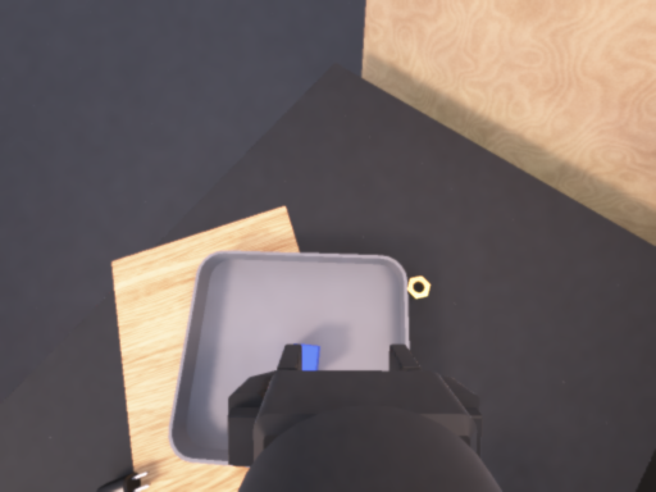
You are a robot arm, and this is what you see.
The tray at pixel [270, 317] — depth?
approx. 40.3 cm

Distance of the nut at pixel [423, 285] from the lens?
approx. 40.0 cm

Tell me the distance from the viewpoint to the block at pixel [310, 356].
approx. 35.5 cm

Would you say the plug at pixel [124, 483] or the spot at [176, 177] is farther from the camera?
the spot at [176, 177]

